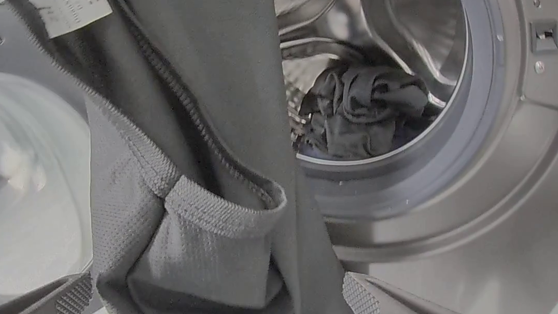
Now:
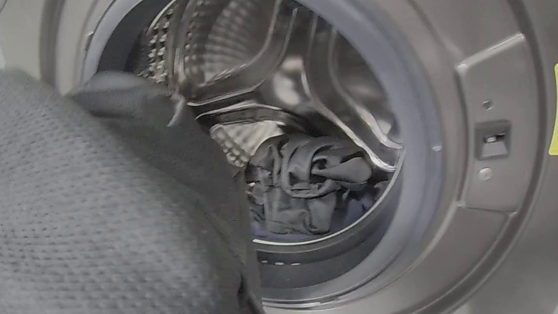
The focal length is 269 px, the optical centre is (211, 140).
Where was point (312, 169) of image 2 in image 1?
[374, 93]
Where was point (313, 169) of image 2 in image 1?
[374, 94]
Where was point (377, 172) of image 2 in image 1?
[431, 106]
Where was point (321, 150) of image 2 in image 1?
[381, 76]
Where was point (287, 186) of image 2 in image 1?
[348, 111]
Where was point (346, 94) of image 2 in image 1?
[403, 28]
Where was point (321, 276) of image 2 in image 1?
[390, 184]
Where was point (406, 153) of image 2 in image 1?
[474, 47]
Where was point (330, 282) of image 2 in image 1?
[400, 187]
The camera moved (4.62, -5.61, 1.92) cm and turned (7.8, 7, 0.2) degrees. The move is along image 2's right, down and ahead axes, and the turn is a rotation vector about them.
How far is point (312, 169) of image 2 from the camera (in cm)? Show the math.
Same point in image 1: (374, 93)
Lens distortion: too large to triangulate
Estimated depth ~ 34.2 cm
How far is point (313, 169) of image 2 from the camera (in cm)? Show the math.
Same point in image 1: (374, 94)
Lens distortion: too large to triangulate
Estimated depth ~ 34.2 cm
